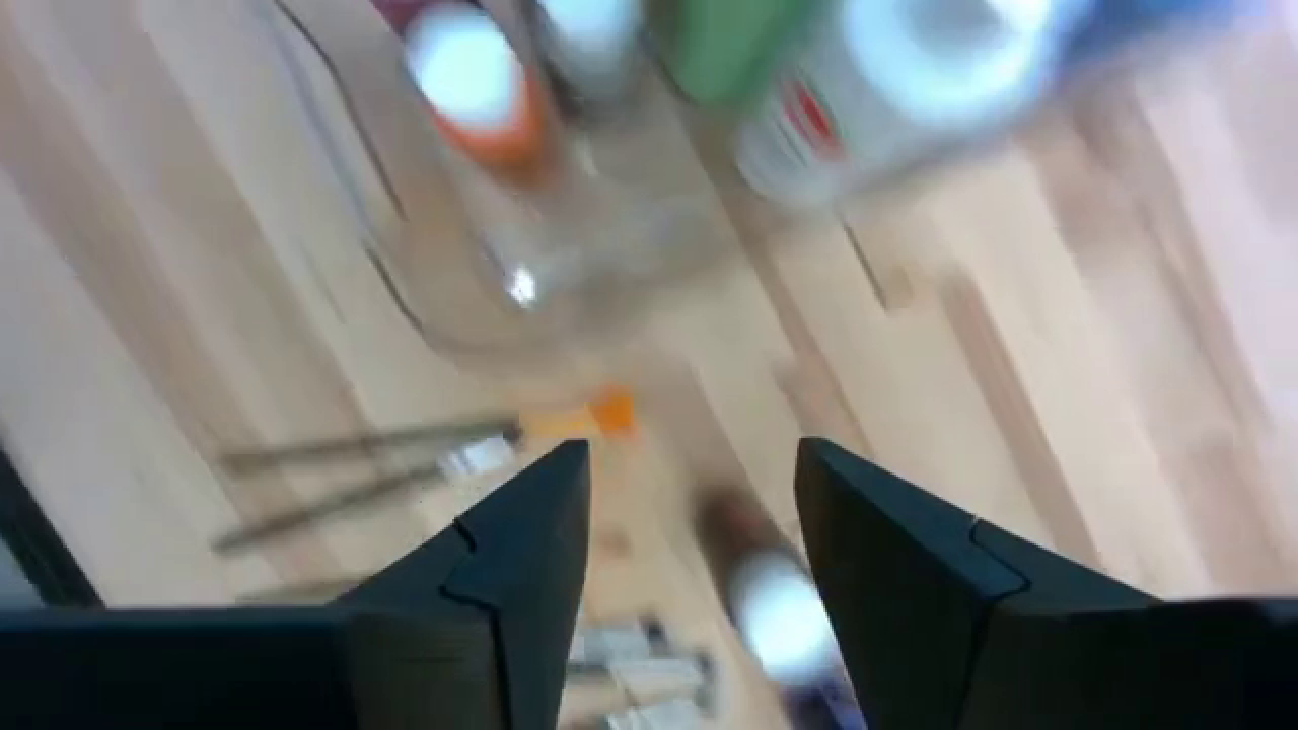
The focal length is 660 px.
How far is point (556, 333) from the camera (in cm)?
28.5
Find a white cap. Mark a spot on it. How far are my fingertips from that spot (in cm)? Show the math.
Where the fingertips would meet: pixel (708, 471), depth ≈ 10.9 cm
White cap: pixel (461, 59), depth ≈ 17.4 cm
Ahead = object depth - fingertip depth = 17.4 - 10.9 = 6.5 cm
Right of the fingertips ≈ -5.9 cm
Down from the fingertips ≈ -9.8 cm
Distance = √(ahead² + right² + down²) = √(6.5² + (-5.9)² + (-9.8)²) = 13.2 cm
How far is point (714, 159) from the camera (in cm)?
28.2
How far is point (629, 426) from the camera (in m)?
0.291
